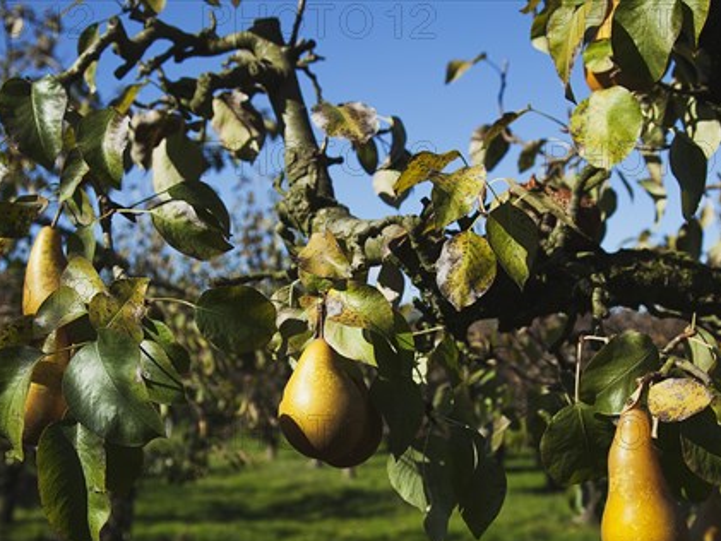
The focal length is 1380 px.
- Let me know the depth of the green leaf @ (74, 483). Use centimetres. Return JSON.
- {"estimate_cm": 83.3}
- Need the hanging pear @ (53, 344)'s length. Use centimetres. Return JSON.
- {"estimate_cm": 14.0}
- Based on this photo, what's the distance between the green leaf @ (74, 483) and the hanging pear @ (53, 344) in centimetres? Return JSON.
- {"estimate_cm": 9.1}
